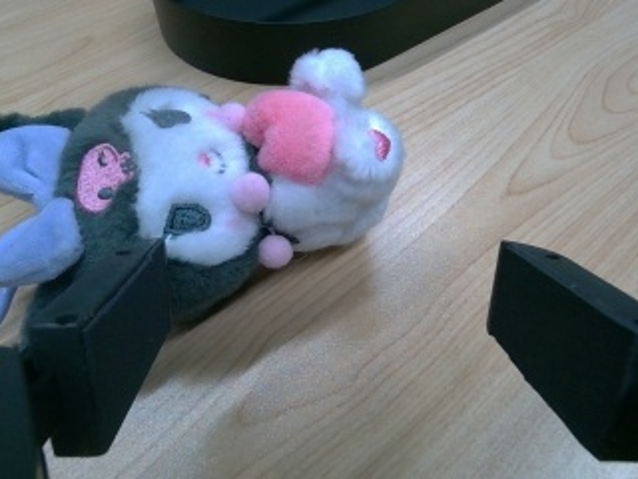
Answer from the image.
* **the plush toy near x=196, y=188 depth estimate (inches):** 4.3
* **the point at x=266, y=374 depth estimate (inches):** 5.0
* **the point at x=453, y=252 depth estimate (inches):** 6.1
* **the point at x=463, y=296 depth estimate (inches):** 5.7
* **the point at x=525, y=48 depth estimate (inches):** 9.1
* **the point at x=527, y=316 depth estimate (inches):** 3.3
